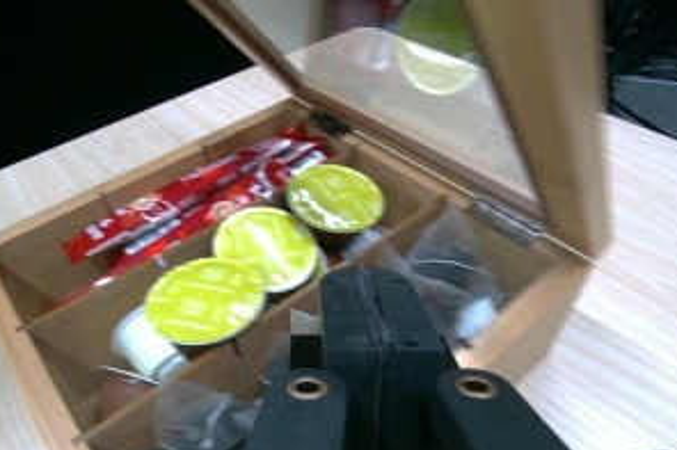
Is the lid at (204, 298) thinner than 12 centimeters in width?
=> Yes
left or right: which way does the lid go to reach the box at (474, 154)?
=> Right
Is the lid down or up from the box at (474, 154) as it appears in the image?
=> Down
